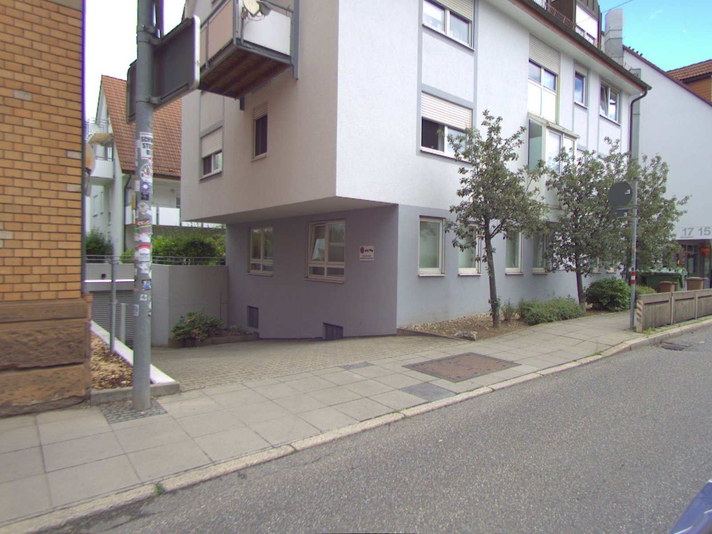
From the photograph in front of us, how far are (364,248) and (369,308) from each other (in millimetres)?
1414

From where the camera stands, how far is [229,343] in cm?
1396

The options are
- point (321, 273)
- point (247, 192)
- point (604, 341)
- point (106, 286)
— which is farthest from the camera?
point (106, 286)

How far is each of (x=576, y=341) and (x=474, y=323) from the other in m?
2.61

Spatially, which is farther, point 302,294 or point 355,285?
point 302,294

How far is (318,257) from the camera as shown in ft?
43.8

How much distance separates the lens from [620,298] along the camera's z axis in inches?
516

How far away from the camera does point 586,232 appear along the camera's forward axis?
1197cm

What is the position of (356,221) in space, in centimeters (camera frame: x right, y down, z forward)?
(1, -110, 1122)

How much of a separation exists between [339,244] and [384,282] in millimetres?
2626

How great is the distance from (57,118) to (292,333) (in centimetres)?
1004

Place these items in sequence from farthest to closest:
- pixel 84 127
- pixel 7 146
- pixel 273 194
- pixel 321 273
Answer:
pixel 321 273 → pixel 273 194 → pixel 84 127 → pixel 7 146

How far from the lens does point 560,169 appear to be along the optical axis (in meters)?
13.3

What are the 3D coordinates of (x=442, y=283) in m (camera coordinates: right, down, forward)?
(2.14, 0.40, 10.88)

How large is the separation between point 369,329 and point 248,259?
7135 mm

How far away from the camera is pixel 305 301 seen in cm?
1314

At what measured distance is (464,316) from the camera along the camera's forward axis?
11.4 meters

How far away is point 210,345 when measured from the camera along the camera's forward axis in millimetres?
14254

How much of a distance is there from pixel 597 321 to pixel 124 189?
24.6 metres

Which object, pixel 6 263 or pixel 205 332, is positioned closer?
pixel 6 263

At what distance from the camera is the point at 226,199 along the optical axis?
1325 cm

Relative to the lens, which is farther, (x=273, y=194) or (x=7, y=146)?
(x=273, y=194)

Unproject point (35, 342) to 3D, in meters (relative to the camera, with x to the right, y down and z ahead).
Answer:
(-2.96, 0.67, 4.18)
